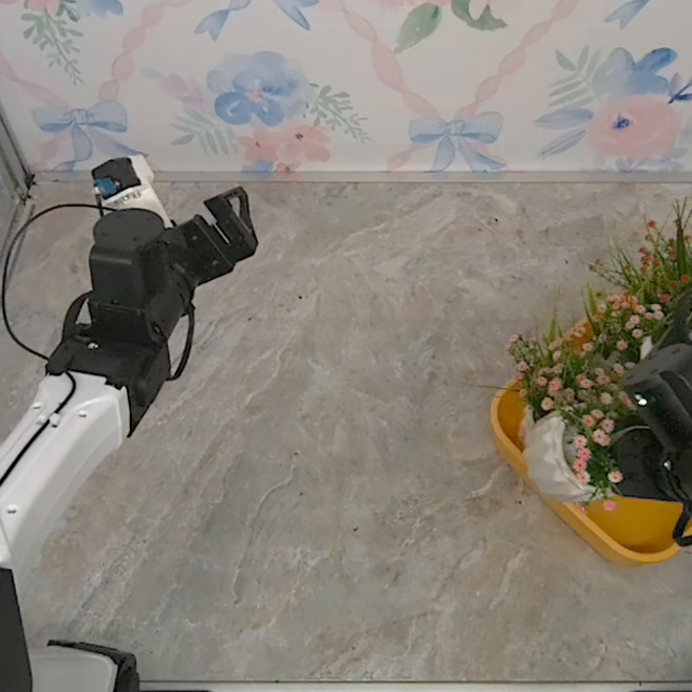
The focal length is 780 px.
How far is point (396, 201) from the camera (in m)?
1.20
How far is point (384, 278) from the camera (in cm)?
110.9
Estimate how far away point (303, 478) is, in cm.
92.3
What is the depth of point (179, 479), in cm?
92.0
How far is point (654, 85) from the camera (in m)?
1.13
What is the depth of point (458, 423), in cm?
96.9
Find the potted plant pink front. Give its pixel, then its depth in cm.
(566, 434), 72.8 cm
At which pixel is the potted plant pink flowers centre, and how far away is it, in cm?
(591, 347), 83.9 cm
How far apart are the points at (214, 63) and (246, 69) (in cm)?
4.6
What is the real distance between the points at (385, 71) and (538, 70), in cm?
21.9
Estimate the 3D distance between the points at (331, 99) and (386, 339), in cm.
36.9
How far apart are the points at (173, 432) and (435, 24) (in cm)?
63.4
